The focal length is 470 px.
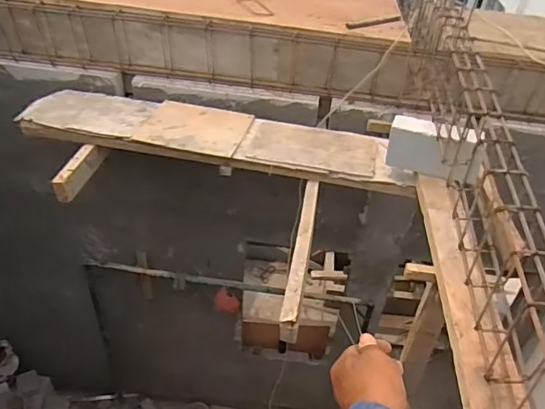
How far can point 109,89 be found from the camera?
8.343 ft

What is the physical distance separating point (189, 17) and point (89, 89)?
0.64m

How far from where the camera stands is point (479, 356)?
124.2cm

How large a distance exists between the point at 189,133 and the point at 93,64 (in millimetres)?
687

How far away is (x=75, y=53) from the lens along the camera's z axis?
252.7 cm

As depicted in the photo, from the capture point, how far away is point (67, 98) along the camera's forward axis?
239.1 cm

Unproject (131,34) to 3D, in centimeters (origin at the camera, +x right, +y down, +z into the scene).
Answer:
(-67.8, -81.9, 245.8)

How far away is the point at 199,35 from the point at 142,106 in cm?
45.0

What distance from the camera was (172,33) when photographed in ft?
8.04

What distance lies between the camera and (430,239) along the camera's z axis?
170.4 centimetres

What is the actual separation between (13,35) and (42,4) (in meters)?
0.27

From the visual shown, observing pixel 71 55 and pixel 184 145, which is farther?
pixel 71 55

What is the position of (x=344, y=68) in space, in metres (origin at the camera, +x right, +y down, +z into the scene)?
(0.369, -0.665, 2.415)

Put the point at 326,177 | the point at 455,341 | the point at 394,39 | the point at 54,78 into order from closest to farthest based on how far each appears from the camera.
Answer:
1. the point at 455,341
2. the point at 326,177
3. the point at 394,39
4. the point at 54,78

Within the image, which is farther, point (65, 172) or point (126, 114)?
point (126, 114)

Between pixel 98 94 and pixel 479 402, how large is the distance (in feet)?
7.50

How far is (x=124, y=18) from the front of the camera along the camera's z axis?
242.2 cm

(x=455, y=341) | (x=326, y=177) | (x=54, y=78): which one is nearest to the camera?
(x=455, y=341)

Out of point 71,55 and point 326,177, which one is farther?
point 71,55

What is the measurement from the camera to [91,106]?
2.38 metres

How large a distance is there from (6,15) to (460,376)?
100.53 inches

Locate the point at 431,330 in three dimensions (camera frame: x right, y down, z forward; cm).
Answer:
(65.9, 52.0, 186.3)

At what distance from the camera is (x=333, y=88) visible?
2474 mm
